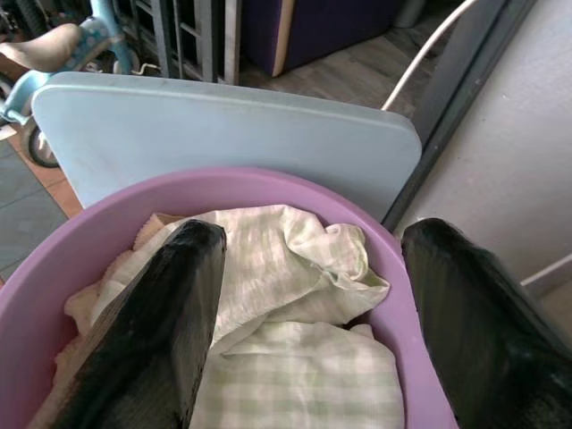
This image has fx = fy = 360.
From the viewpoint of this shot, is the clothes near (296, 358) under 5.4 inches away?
no
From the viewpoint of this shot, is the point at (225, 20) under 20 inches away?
no
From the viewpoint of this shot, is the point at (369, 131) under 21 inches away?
yes
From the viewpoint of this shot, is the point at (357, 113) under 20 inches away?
yes
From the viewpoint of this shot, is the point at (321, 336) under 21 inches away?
yes
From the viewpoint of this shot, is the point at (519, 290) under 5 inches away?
yes
